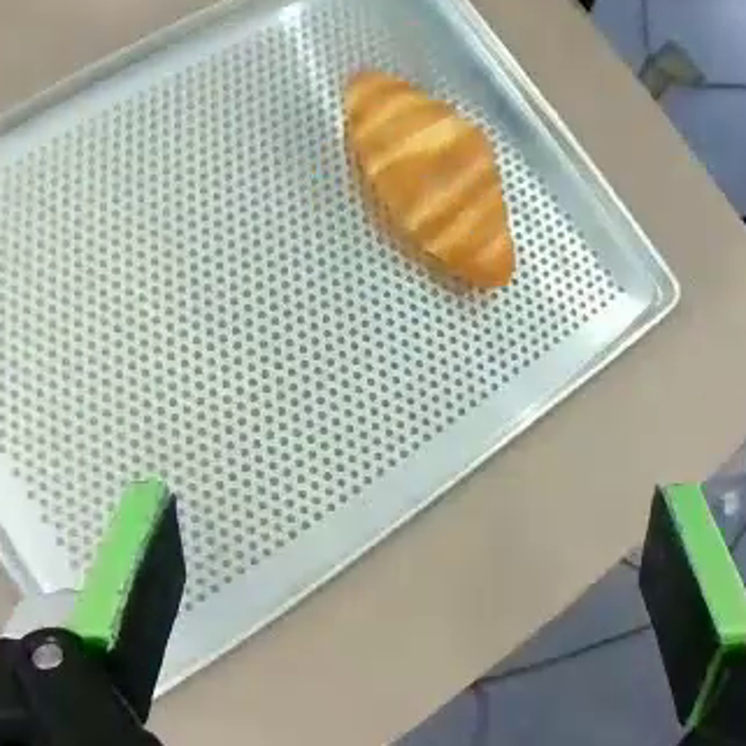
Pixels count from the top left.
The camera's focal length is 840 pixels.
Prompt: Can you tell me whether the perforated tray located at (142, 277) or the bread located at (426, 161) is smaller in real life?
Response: the bread

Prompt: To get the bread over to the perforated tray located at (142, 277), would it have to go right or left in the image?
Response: left

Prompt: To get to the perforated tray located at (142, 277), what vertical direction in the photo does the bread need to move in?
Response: down

